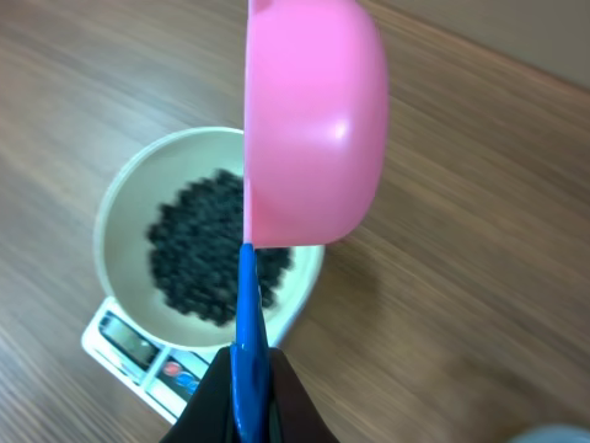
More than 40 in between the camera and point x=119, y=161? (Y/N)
N
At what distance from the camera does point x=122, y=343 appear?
13.8 in
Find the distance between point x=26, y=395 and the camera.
14.1 in
